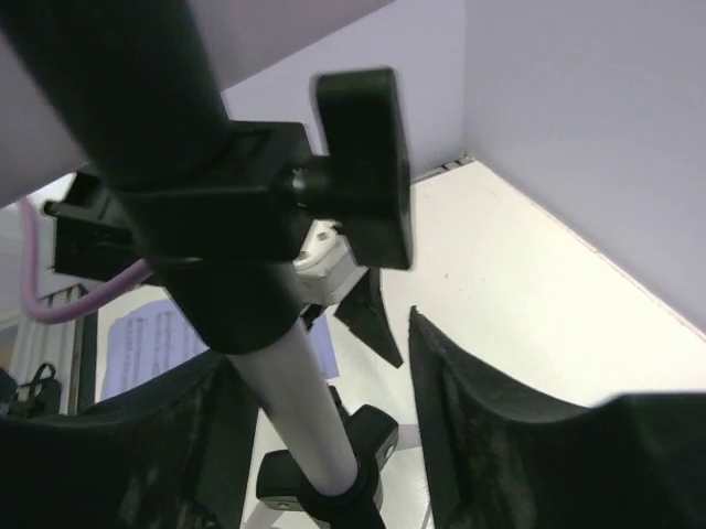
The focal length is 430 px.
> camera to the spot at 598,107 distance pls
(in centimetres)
52.5 cm
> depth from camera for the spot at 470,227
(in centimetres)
68.9 cm
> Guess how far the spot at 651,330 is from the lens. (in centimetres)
51.8 cm
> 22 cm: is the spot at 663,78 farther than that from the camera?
yes
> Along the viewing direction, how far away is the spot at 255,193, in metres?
0.085 m
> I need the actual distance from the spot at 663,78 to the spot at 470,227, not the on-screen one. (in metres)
0.313 m
